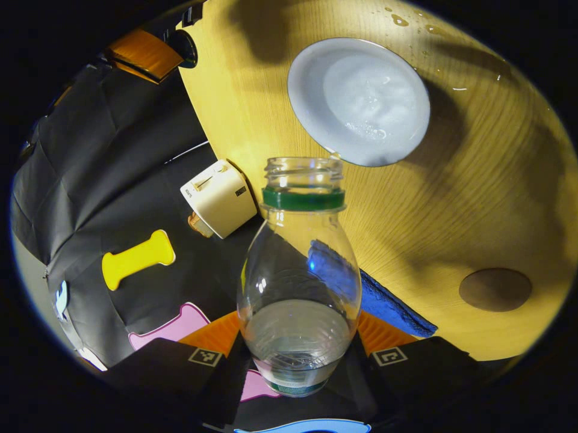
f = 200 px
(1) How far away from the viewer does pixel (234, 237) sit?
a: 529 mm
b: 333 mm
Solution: a
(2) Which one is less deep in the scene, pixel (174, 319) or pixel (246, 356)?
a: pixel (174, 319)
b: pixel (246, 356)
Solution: b
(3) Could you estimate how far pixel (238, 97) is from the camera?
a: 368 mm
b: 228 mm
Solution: b
